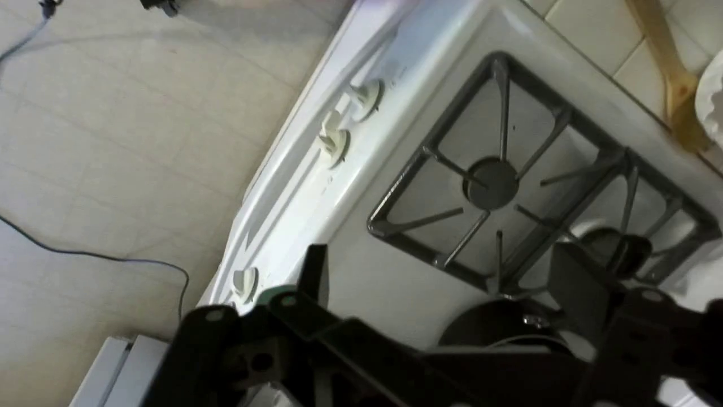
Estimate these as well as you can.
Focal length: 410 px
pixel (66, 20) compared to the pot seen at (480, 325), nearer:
pot seen at (480, 325)
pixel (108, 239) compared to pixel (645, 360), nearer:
pixel (645, 360)
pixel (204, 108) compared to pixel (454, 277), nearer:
pixel (454, 277)
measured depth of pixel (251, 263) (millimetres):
653
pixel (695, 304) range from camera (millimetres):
655
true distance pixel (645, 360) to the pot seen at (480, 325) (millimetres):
507
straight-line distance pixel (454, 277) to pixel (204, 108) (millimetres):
1048
